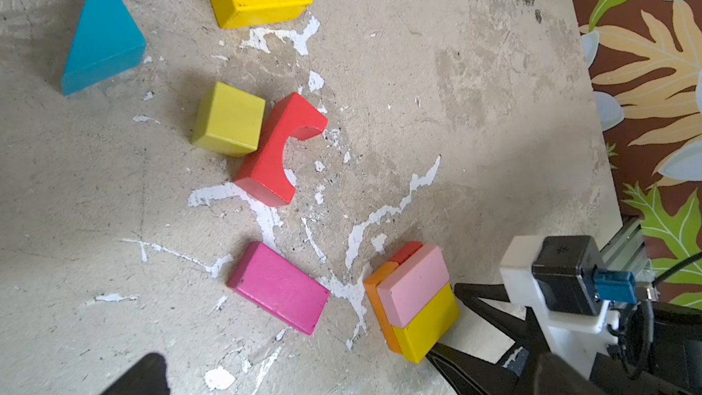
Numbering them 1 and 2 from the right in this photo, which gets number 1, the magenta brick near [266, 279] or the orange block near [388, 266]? the orange block
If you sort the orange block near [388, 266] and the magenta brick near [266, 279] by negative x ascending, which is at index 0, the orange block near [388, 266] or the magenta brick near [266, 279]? the orange block
